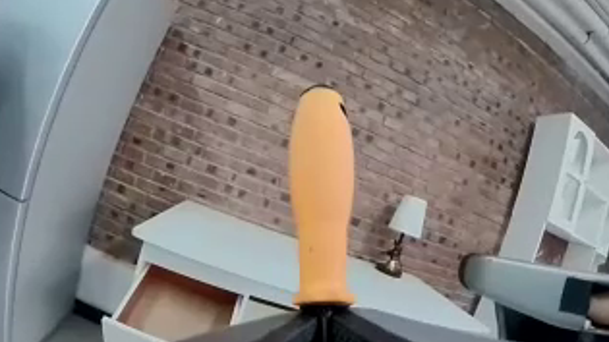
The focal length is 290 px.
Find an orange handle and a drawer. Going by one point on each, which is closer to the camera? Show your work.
Orange handle: at (321, 143), depth ≈ 11.4 cm
Drawer: at (167, 310), depth ≈ 78.1 cm
Compare the depths: 11.4 < 78.1
Closer: orange handle
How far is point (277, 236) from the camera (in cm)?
127.8
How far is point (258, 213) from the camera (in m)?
1.34
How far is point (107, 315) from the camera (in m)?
1.14
